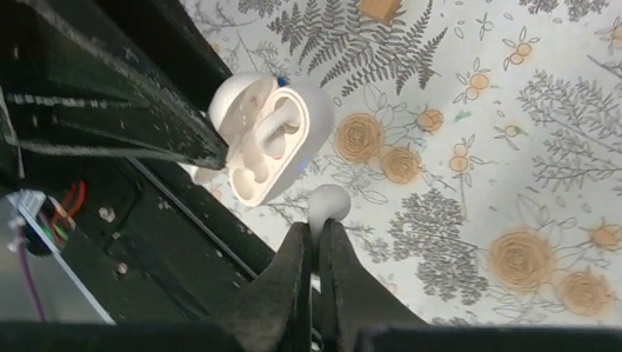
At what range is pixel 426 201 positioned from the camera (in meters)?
0.367

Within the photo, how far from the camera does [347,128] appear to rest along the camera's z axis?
401 millimetres

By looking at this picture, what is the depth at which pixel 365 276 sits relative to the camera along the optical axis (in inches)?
3.96

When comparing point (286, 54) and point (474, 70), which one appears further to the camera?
point (286, 54)

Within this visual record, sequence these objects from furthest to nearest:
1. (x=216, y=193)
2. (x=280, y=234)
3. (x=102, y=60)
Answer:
(x=216, y=193) > (x=280, y=234) > (x=102, y=60)

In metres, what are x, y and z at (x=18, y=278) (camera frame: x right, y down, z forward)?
(-0.311, 0.109, 0.543)

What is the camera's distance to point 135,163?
495mm

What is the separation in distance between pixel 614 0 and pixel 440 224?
0.188m

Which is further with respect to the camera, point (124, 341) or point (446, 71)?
point (446, 71)

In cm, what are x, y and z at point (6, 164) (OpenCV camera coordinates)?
(-25.0, -1.0, 41.9)

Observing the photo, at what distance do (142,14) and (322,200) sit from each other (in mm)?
108

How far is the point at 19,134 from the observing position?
0.193 m

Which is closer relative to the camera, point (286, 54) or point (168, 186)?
point (286, 54)

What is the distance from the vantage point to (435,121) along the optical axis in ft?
1.219

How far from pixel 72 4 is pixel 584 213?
30.8 cm

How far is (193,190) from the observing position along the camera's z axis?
0.462m

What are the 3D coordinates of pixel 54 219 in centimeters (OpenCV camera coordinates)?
(-26.6, 4.5, 53.1)

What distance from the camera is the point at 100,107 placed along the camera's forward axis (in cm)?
18.9

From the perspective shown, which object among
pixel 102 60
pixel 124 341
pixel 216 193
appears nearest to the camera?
pixel 124 341

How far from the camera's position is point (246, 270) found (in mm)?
428

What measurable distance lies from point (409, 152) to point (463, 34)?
9.5 centimetres

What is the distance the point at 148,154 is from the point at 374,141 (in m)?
0.221
